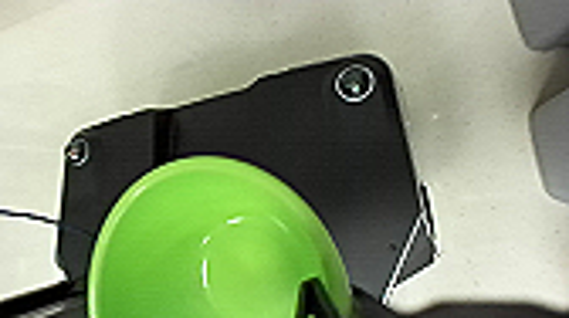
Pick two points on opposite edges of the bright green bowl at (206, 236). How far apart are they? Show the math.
Actual span ≈ 11.1 cm
Endpoints: (99, 236), (330, 236)
Span in pixels = 330 − 99 = 231 px
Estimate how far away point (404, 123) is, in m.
0.429
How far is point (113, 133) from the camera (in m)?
0.593
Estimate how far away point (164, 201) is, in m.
0.157
